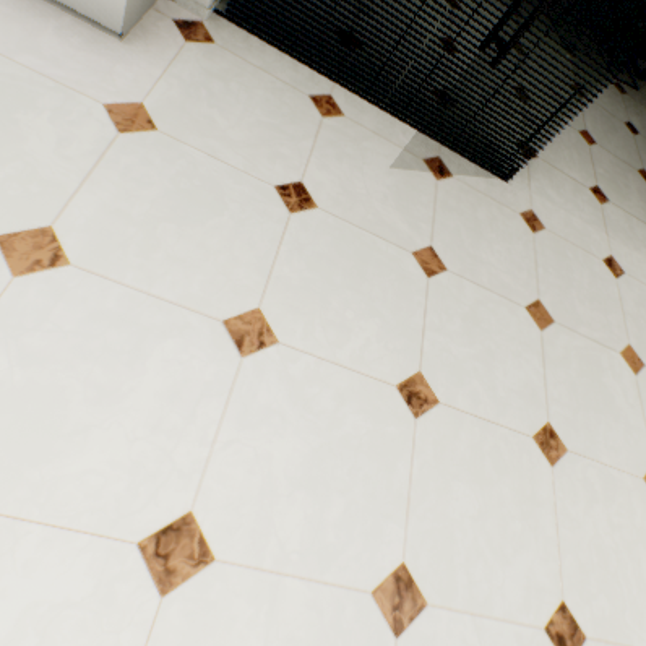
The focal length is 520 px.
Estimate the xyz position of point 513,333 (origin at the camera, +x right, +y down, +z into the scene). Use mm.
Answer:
(1019, 52, 2639)

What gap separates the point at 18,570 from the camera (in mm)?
1497

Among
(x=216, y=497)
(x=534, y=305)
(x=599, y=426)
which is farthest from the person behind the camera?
(x=534, y=305)

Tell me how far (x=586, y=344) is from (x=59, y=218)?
8.72 feet

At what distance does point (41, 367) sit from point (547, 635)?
2003 millimetres

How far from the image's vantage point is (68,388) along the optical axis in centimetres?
172

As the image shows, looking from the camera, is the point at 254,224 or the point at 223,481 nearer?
the point at 223,481

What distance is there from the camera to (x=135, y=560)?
5.24ft

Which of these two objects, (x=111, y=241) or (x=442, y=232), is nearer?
(x=111, y=241)

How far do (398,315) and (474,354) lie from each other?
0.44 m

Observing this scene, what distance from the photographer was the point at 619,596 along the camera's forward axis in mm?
2185

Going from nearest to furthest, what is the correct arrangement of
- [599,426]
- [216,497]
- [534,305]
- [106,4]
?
1. [216,497]
2. [106,4]
3. [599,426]
4. [534,305]

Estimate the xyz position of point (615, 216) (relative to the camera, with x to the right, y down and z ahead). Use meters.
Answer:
(2.31, -0.83, 3.73)

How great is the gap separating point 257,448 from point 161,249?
82cm

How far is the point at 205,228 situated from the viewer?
2.15m

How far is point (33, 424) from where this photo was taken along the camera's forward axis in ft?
5.39

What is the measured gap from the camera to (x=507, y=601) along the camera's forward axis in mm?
1975

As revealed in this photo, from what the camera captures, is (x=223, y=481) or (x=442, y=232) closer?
(x=223, y=481)

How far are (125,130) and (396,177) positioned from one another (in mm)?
1351

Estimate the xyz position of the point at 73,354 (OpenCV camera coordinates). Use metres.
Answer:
(-0.75, 0.09, 1.76)

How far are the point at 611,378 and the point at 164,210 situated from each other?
8.18ft

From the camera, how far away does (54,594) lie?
1.50 meters

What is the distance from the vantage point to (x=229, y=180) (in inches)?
91.0
